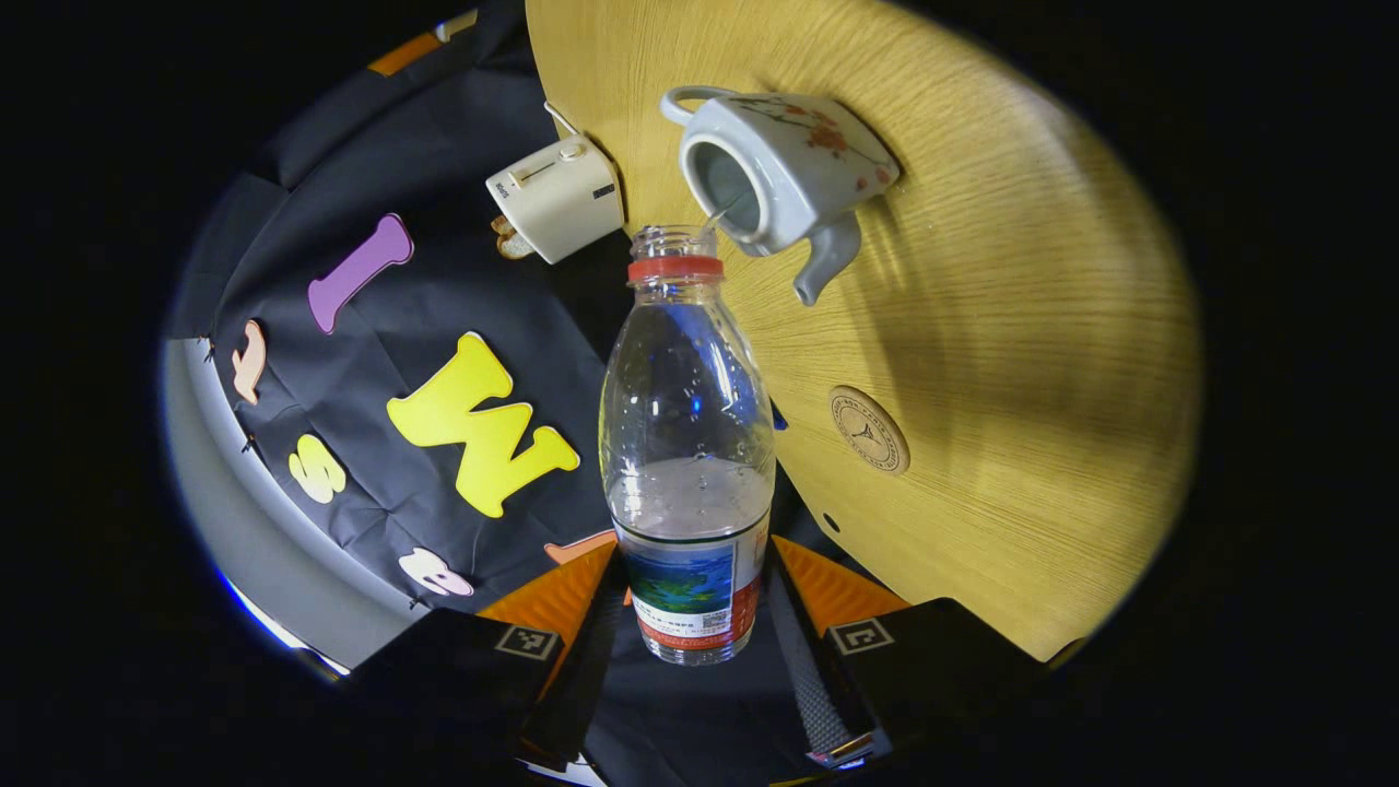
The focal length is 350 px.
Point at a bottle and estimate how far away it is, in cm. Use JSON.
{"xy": [686, 451], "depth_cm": 9.6}
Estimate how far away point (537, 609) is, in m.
0.080
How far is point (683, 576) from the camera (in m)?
0.103
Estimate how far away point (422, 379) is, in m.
0.557
